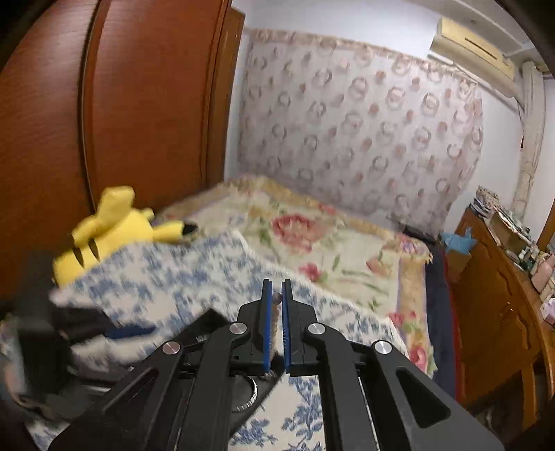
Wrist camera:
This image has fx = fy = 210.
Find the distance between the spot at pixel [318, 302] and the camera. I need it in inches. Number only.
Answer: 26.7
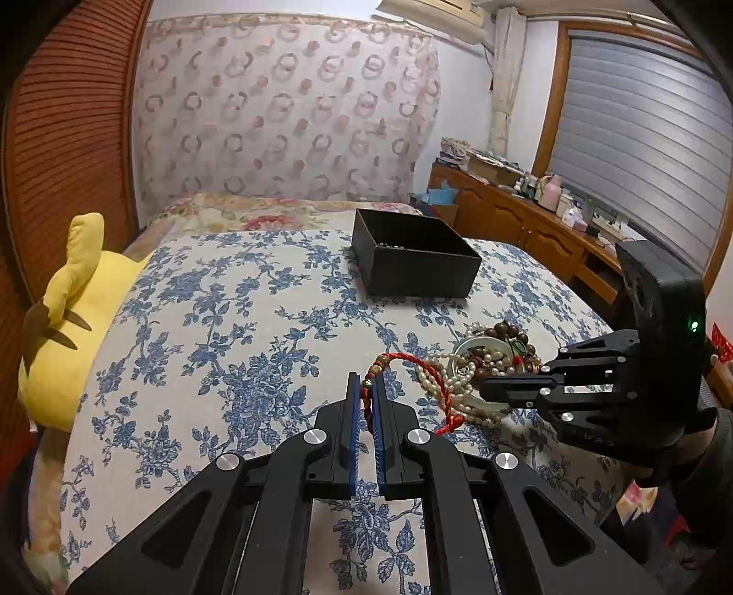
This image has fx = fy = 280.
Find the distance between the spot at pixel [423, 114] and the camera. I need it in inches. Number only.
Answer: 72.3
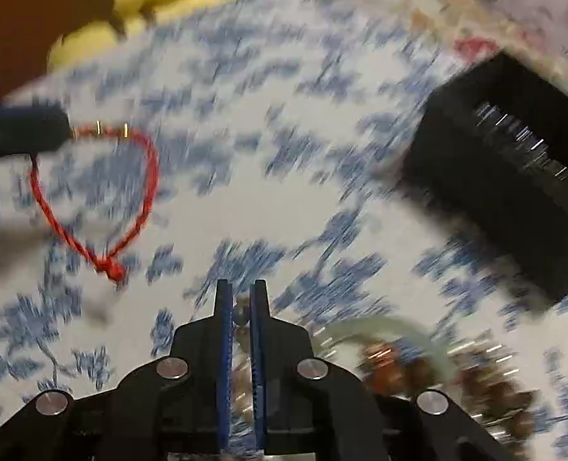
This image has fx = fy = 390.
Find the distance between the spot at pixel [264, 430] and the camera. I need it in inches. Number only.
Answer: 2.7
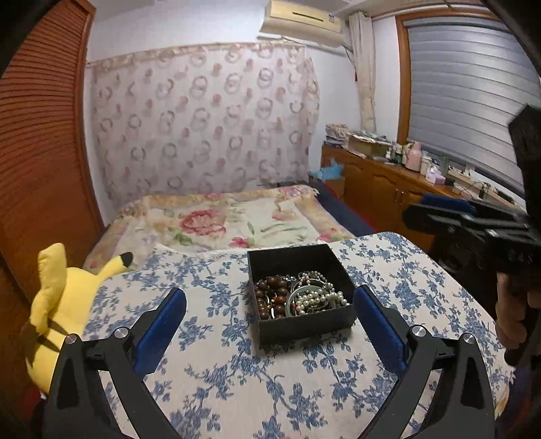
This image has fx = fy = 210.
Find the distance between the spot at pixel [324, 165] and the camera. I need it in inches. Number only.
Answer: 88.0
